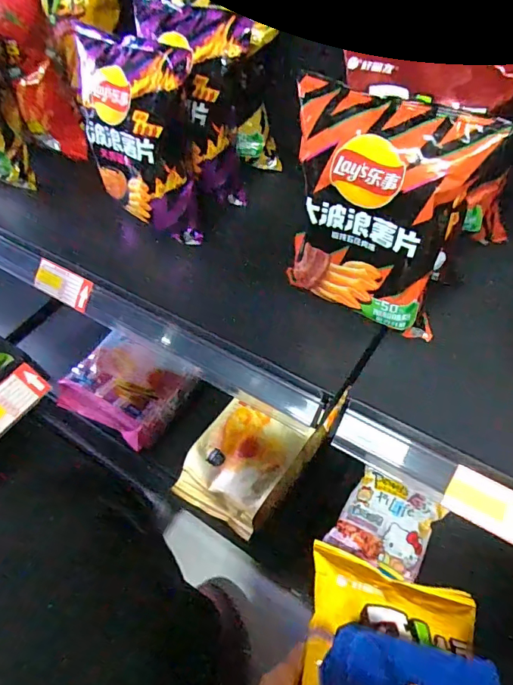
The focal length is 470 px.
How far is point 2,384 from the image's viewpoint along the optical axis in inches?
19.96

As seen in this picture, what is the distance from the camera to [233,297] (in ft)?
2.21

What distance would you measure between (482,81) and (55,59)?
551 mm

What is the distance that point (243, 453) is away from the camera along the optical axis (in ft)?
2.29

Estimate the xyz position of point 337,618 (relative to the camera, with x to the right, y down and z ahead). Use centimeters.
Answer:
(6.1, 20.9, 35.8)

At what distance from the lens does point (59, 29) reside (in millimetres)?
660

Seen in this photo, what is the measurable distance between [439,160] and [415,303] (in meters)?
0.14

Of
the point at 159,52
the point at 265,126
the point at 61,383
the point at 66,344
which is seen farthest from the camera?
the point at 66,344

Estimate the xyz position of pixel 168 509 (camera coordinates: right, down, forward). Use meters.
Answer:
(-0.154, 0.292, 0.822)

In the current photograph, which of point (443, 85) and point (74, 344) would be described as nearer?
point (443, 85)

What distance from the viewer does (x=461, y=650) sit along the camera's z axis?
367 millimetres

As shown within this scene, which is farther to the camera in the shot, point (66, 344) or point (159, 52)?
point (66, 344)

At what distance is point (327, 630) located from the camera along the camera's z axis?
0.36 m

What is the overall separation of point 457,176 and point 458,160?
0.038 feet

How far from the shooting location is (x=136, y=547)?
2.560 ft

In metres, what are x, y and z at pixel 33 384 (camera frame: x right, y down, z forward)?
(-0.245, 0.047, 0.516)

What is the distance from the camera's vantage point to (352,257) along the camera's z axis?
0.43 m

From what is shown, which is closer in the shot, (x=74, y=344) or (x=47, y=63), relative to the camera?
(x=47, y=63)

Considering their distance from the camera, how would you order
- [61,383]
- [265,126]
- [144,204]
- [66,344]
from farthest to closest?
[66,344], [61,383], [265,126], [144,204]

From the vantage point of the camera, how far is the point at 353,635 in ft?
1.13

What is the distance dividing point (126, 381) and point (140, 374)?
0.03 metres

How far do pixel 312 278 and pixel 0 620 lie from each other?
0.71 metres

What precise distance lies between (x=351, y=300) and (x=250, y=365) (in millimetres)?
285
